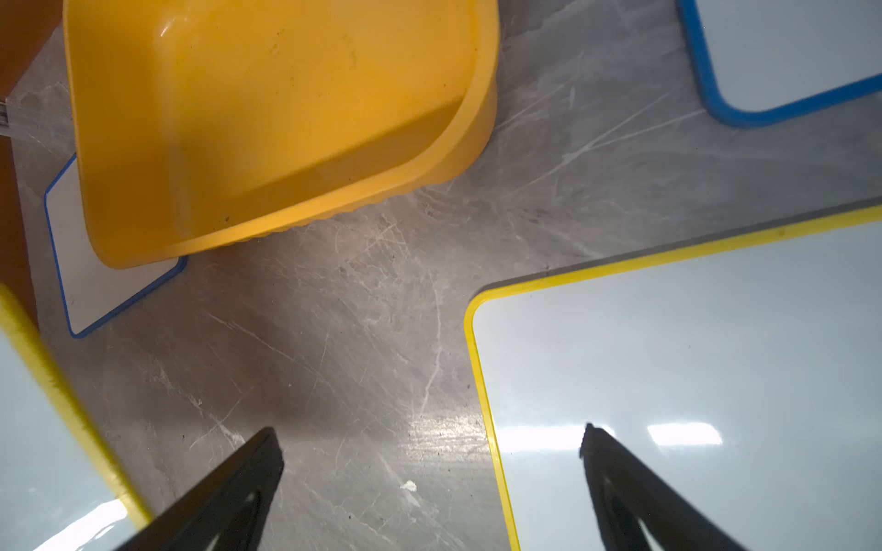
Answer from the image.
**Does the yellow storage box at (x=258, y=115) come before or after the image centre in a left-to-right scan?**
Before.

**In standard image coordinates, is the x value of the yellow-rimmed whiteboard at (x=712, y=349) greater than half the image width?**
Yes.

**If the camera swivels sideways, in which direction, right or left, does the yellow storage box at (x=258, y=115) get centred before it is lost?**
Left.

